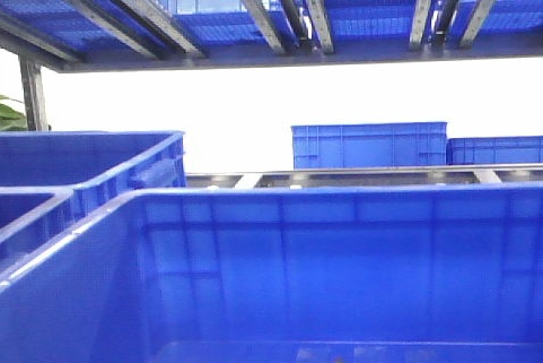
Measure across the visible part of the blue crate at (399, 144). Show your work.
Real size ≈ 42.2 cm
Edge pixels: (294, 147), (446, 143)
Size in pixels = √((446 − 294)² + (147 − 143)²) = 152 px
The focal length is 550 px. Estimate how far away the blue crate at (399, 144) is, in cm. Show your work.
Depth = focal length × real size / size in pixels = 550 × 42.2 / 152 = 152.7 cm
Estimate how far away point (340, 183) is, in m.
1.195
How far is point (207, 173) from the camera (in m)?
1.227
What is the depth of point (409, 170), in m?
1.196
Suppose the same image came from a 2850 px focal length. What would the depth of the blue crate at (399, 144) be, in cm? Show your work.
Depth = focal length × real size / size in pixels = 2850 × 42.2 / 152 = 791.3 cm
